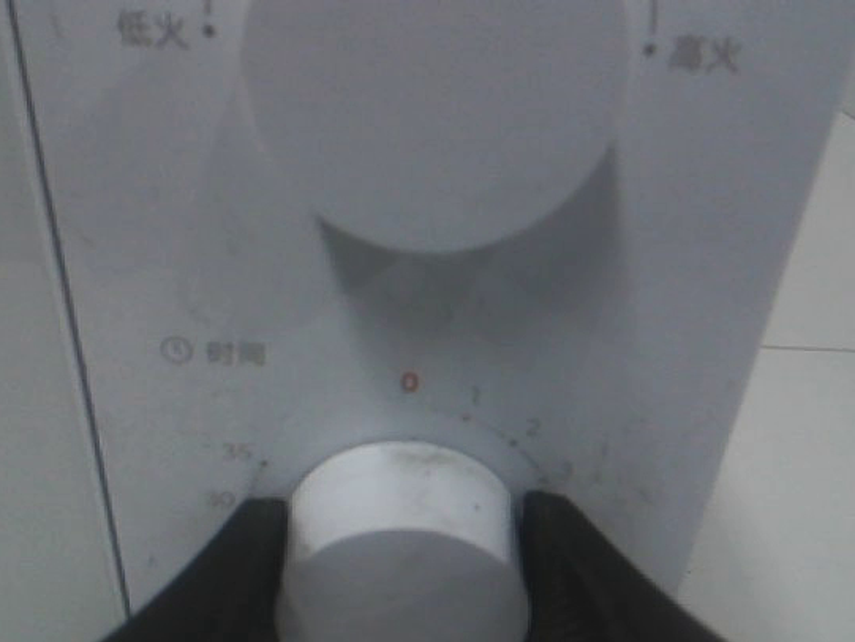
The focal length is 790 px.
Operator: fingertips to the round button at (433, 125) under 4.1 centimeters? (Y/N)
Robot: N
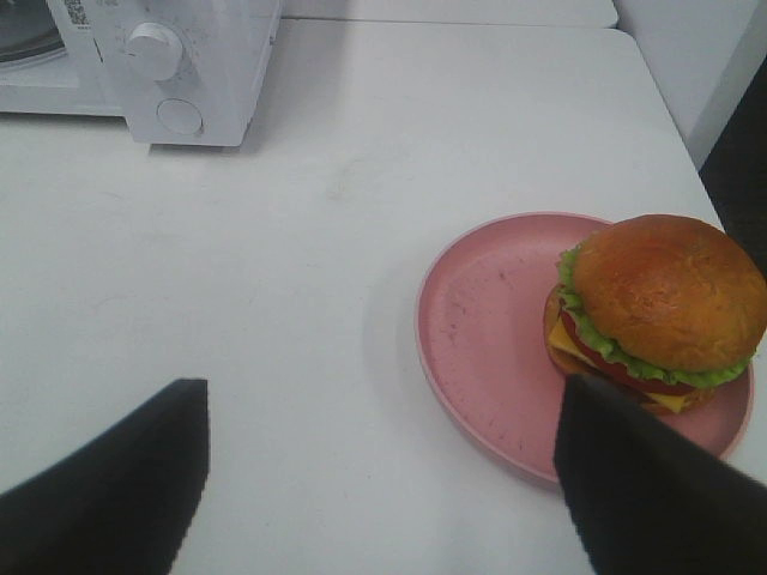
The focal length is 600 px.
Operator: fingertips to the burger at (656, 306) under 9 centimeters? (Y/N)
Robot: N
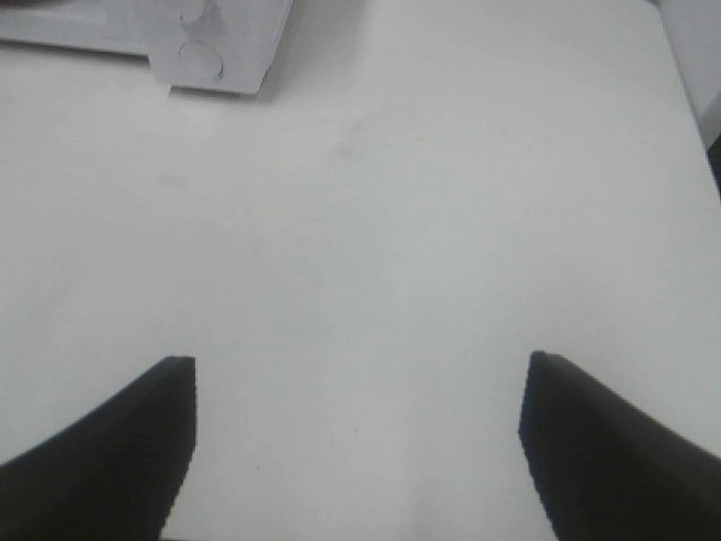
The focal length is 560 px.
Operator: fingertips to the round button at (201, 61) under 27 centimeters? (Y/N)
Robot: N
